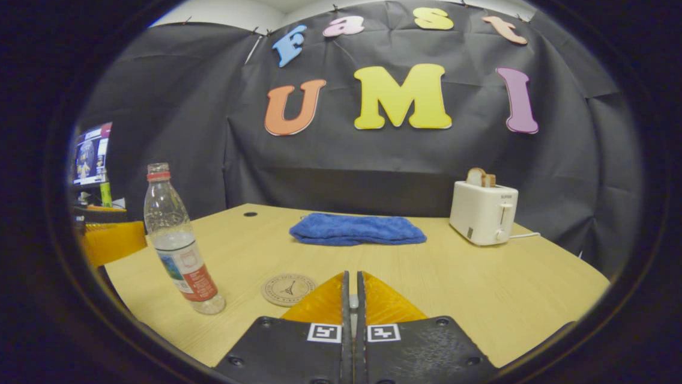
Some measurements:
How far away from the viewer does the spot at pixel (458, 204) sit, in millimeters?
509 millimeters

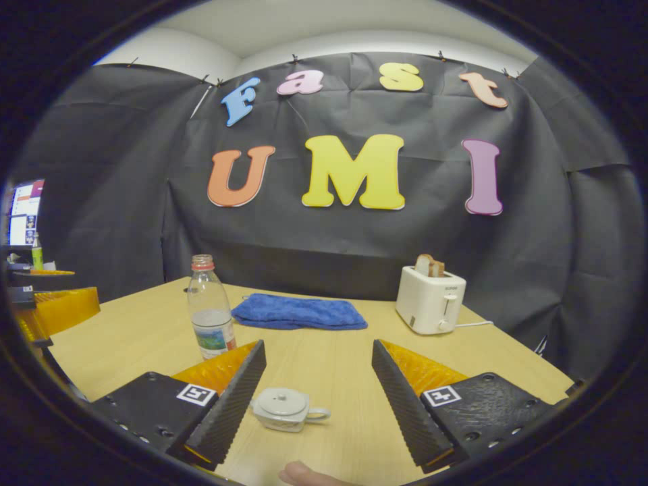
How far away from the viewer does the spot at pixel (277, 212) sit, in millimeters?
772 millimeters

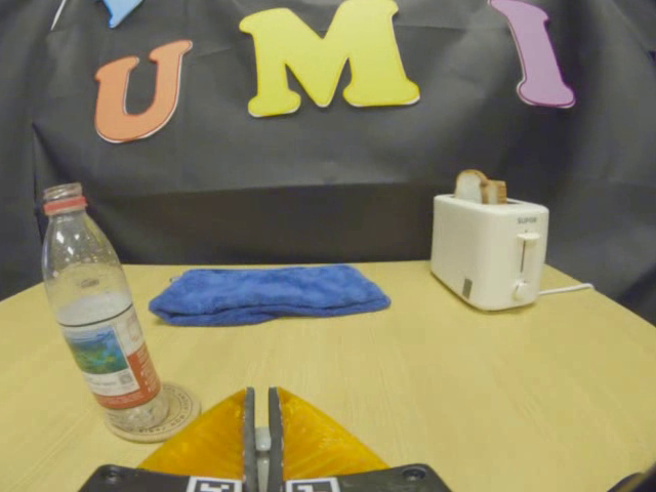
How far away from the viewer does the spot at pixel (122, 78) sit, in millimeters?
636 millimeters

